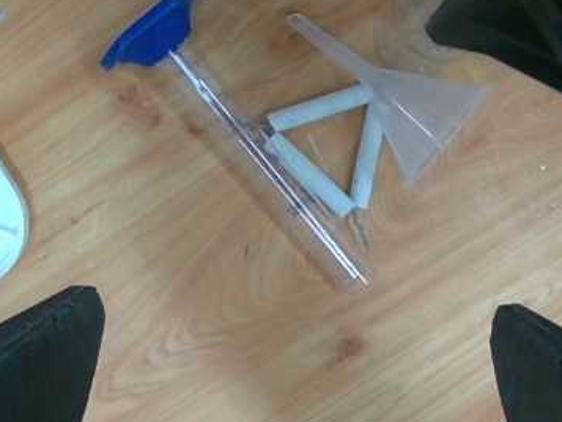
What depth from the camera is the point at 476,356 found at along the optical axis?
36.8cm

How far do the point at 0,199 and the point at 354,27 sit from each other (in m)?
0.199

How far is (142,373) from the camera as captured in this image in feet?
1.165

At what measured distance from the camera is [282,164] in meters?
0.345

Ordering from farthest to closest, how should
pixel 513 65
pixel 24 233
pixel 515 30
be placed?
pixel 24 233 > pixel 513 65 > pixel 515 30

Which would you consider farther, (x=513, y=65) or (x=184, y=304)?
(x=184, y=304)

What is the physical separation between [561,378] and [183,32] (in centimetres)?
25.7

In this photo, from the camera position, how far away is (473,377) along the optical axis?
1.210 ft

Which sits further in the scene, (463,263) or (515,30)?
(463,263)

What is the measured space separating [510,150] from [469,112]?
0.031m

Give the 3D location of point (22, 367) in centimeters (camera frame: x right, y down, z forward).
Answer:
(-4.1, 2.5, 10.9)

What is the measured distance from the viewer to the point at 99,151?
348 millimetres

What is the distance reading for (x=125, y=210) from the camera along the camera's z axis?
0.350 metres

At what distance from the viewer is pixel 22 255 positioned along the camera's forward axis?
1.137 ft

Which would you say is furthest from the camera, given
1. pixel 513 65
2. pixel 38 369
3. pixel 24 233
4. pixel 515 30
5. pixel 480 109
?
pixel 480 109

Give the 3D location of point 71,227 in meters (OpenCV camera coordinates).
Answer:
(-0.107, 0.008, 0.349)

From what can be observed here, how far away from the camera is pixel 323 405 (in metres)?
0.363

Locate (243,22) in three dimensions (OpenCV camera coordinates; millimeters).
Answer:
(-19, -96, 350)

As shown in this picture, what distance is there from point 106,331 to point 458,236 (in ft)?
0.632

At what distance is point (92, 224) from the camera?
0.349 m

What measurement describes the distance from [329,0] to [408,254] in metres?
0.139

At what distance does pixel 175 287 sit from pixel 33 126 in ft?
0.354

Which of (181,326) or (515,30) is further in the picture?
(181,326)
